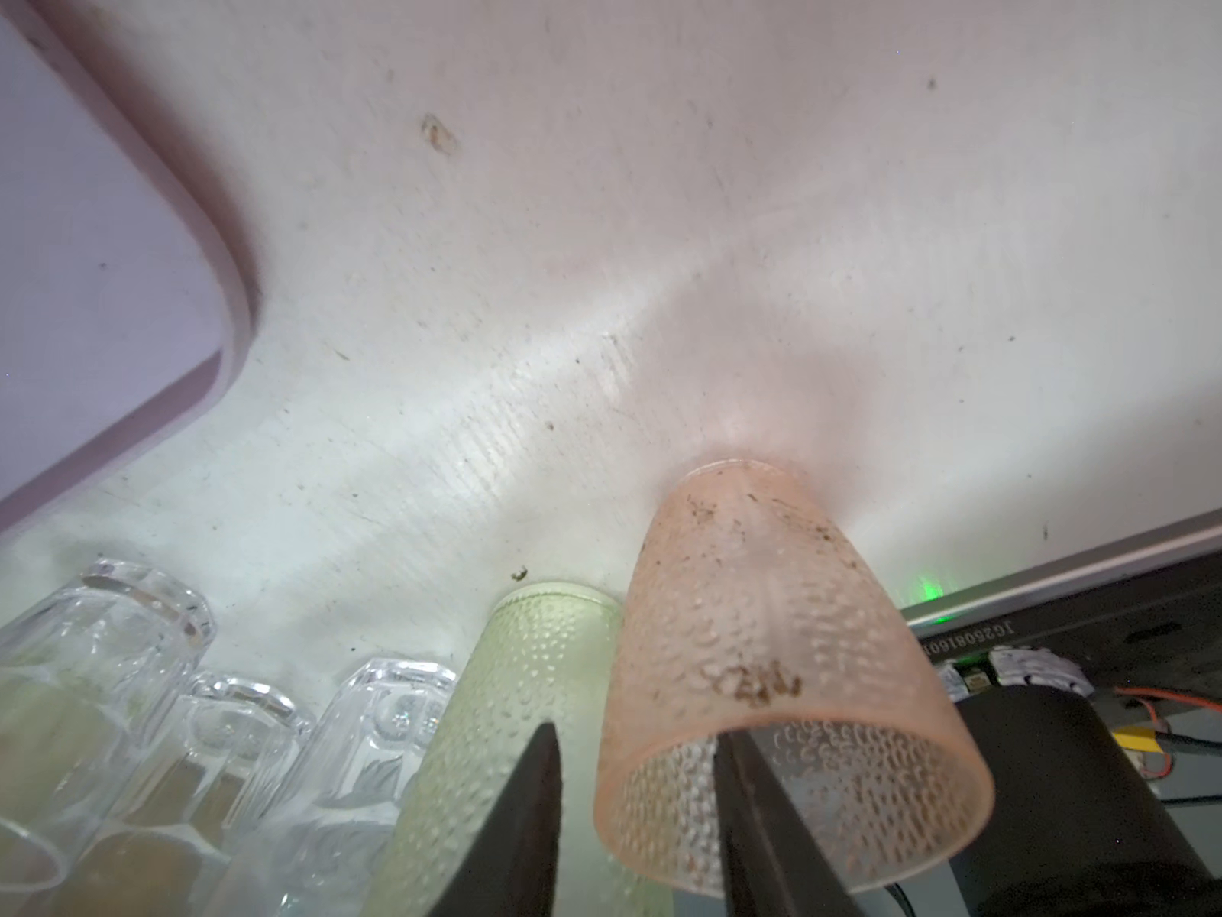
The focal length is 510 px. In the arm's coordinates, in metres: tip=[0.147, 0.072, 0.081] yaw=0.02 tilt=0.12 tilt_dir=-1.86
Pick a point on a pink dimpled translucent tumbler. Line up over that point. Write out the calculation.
Pink dimpled translucent tumbler: pixel (769, 641)
Where the gripper would land: (650, 489)
Gap right in the image ≈ 0.023 m
Gap up in the image ≈ 0.018 m (as if seen from straight overhead; perspective puts the point's pixel below the landing spot)
Image right, in the arm's axes = (cos(yaw), sin(yaw)) = (cos(0.02), sin(0.02)) = (1.000, 0.020)
Image up, in the arm's axes = (-sin(yaw), cos(yaw)) = (-0.020, 1.000)
Move = gap right × image right + gap up × image up = 0.023 × (1.000, 0.020) + 0.018 × (-0.020, 1.000) = (0.023, 0.018) m
New position = tip + move = (0.147, 0.072) + (0.023, 0.018) = (0.170, 0.090) m
Distance to move = √(0.023² + 0.018²) = 0.029 m
Lined up before moving (within 0.02 m)? 0.029 ≥ 0.02, so no
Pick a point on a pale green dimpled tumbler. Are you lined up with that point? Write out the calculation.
Pale green dimpled tumbler: pixel (535, 676)
Where the gripper would land: (650, 489)
Gap right in the image ≈ -0.032 m
Gap up in the image ≈ -0.037 m
Image right, in the arm's axes = (cos(yaw), sin(yaw)) = (cos(0.02), sin(0.02)) = (1.000, 0.020)
Image up, in the arm's axes = (-sin(yaw), cos(yaw)) = (-0.020, 1.000)
Move = gap right × image right + gap up × image up = -0.032 × (1.000, 0.020) + (-0.037) × (-0.020, 1.000) = (-0.031, -0.038) m
New position = tip + move = (0.147, 0.072) + (-0.031, -0.038) = (0.116, 0.034) m
Distance to move = √((-0.031)² + (-0.038)²) = 0.049 m
Lined up (within 0.02 m)? 0.049 ≥ 0.02, so no
